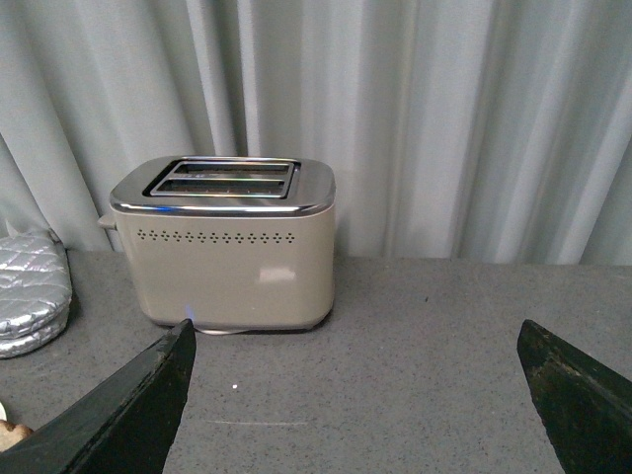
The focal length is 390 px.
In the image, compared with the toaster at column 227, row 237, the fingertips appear lower.
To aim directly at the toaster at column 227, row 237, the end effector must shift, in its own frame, down.
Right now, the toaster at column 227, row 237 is 33.3 cm from the gripper tips.
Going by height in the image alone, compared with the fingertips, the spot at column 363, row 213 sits higher.
